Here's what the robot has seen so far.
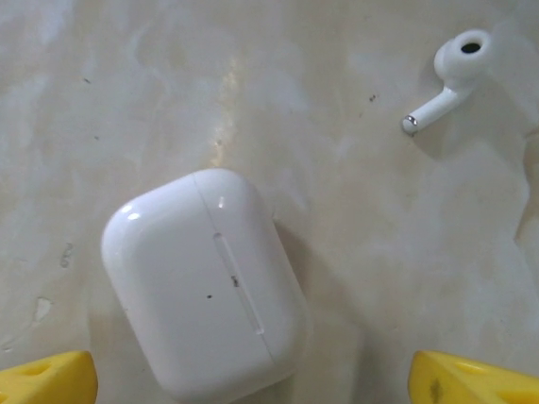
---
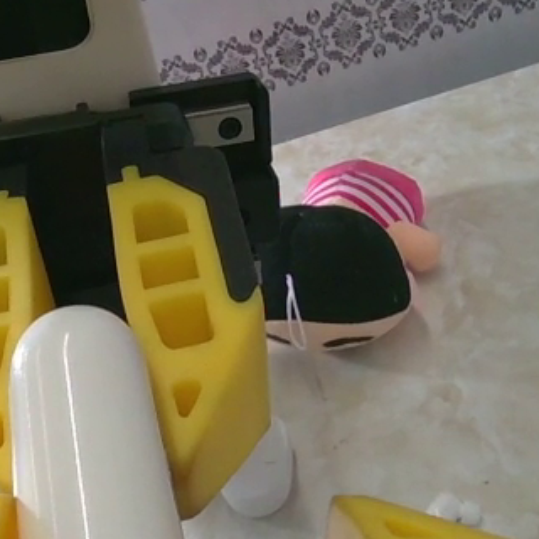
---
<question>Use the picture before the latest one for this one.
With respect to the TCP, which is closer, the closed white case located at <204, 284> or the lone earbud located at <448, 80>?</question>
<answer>The closed white case</answer>
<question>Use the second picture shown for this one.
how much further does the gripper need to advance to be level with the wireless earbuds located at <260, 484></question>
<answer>215 mm</answer>
